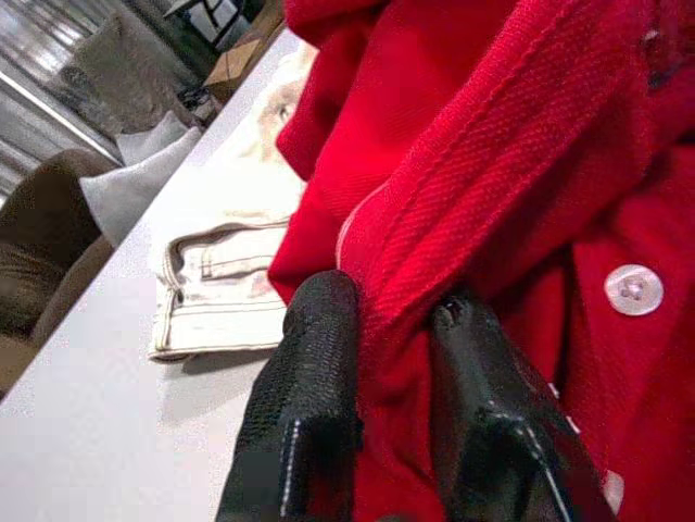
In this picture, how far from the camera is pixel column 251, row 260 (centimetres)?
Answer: 30.0 centimeters
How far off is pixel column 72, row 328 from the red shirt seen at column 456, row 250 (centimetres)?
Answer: 58.6 centimeters
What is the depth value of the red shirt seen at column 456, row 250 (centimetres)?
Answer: 7.4 centimeters
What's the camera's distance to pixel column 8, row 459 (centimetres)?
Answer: 44.8 centimeters
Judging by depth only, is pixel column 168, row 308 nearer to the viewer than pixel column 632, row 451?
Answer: No
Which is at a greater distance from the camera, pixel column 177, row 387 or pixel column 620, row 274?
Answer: Pixel column 177, row 387
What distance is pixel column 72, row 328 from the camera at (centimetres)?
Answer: 53.2 centimeters
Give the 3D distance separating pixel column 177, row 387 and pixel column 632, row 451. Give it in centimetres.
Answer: 30.9 centimeters
